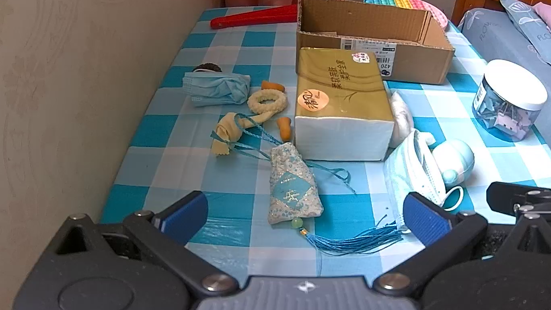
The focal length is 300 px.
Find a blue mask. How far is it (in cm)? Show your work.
Pixel: (207, 87)
Edge pixels: (215, 72), (217, 104)
Apparent size = sqrt((217 - 215)^2 + (104 - 72)^2) = 32 px
True size ≈ 4.1 cm
Distance from the camera = focal length * true size / apparent size = 300 * 4.1 / 32 = 38.4 cm
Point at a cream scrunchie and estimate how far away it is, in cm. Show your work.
Pixel: (259, 97)
Edge pixels: (247, 102), (286, 101)
Apparent size = sqrt((286 - 247)^2 + (102 - 101)^2) = 39 px
True size ≈ 4.9 cm
Distance from the camera = focal length * true size / apparent size = 300 * 4.9 / 39 = 37.7 cm
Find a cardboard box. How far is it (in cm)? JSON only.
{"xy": [410, 46], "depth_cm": 38.1}
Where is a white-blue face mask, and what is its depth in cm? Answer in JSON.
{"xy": [410, 169], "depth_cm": 25.6}
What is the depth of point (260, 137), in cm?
33.6
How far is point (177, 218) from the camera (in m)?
0.104
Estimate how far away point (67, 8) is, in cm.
18.7
